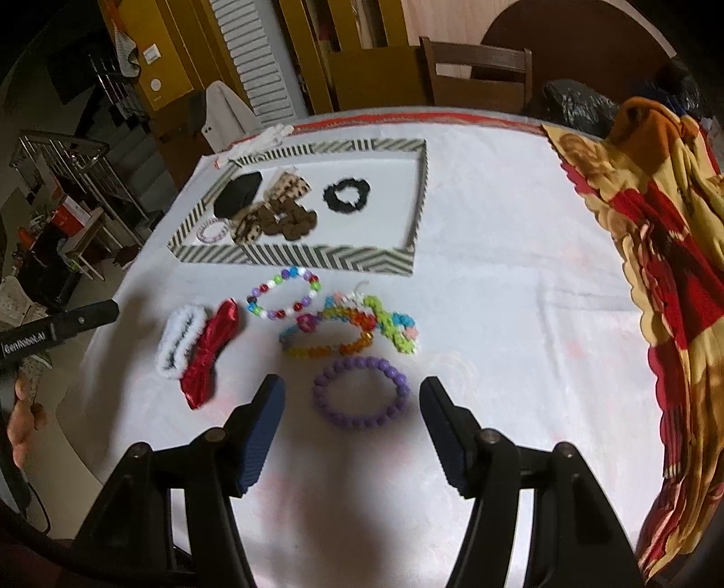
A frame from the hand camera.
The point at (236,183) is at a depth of 371 millimetres.
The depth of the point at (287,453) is 194 millimetres.
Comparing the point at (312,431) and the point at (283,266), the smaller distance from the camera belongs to the point at (312,431).
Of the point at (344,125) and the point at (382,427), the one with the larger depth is the point at (344,125).
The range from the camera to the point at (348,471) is 180 millimetres.
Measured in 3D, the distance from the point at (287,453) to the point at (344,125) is 587 millimetres.
